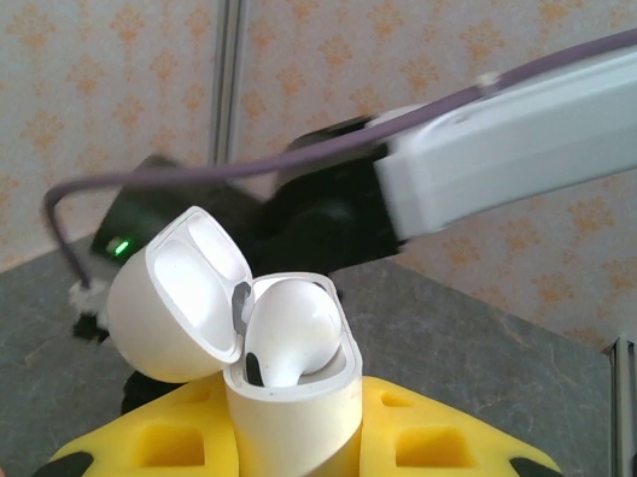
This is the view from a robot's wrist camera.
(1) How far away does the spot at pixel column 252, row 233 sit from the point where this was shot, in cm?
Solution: About 26.1 cm from the camera.
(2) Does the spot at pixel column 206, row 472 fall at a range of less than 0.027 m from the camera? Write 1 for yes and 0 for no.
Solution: 0
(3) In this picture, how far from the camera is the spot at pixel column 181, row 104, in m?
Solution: It's roughly 0.789 m from the lens.
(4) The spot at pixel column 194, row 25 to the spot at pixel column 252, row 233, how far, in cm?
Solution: It comes to 61.3 cm.
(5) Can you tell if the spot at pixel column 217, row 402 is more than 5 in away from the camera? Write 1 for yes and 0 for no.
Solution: 0
